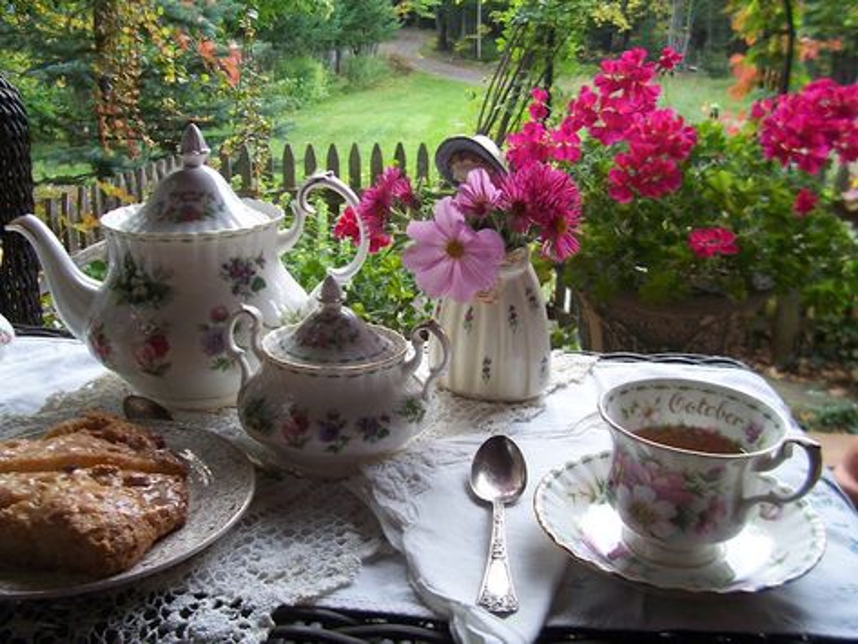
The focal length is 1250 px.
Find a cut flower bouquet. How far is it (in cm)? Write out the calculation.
Location: (470, 225)
Endpoints: (338, 236), (579, 214)
Span in the image = sqrt((579 - 338)^2 + (236 - 214)^2) = 242 px
Real span ≈ 15.8 cm
Distance = focal length * real span / span in the image = 1250 * 15.8 / 242 = 81.6 cm
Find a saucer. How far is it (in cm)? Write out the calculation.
Location: (730, 572)
Endpoints: (534, 507), (817, 561)
Span in the image = sqrt((817 - 534)^2 + (561 - 507)^2) = 288 px
Real span ≈ 16.3 cm
Distance = focal length * real span / span in the image = 1250 * 16.3 / 288 = 70.7 cm
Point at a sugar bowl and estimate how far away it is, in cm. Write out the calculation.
Location: (332, 387)
Endpoints: (242, 385), (430, 389)
Span in the image = sqrt((430 - 242)^2 + (389 - 385)^2) = 188 px
Real span ≈ 11.5 cm
Distance = focal length * real span / span in the image = 1250 * 11.5 / 188 = 76.5 cm
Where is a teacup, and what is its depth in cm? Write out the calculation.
Location: (693, 465)
Endpoints: (608, 481), (817, 443)
Span in the image = sqrt((817 - 608)^2 + (481 - 443)^2) = 212 px
Real span ≈ 11.7 cm
Distance = focal length * real span / span in the image = 1250 * 11.7 / 212 = 69.0 cm
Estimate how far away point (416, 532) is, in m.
0.714
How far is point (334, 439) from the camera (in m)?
0.750
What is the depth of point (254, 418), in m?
0.765
